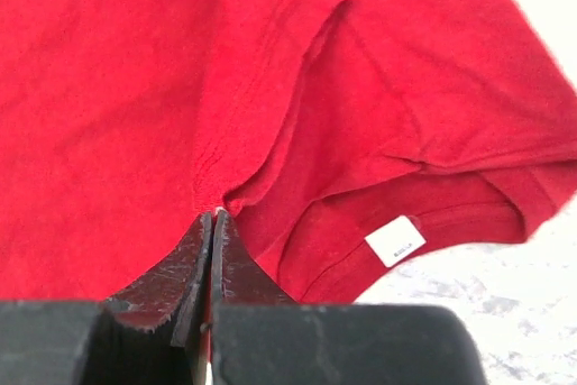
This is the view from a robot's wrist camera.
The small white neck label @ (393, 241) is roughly 0.03 meters across.
